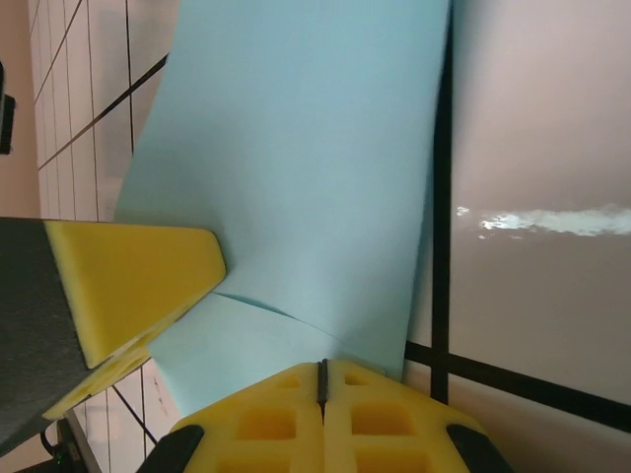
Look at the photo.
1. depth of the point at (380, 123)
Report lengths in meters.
About 0.083 m
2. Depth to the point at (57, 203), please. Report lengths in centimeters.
About 47.0 cm
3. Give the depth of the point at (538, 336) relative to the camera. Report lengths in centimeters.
About 6.4 cm
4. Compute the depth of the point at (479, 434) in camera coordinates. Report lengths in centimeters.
About 6.0 cm
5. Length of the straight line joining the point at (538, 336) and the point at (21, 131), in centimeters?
About 76.9 cm
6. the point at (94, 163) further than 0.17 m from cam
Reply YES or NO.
YES
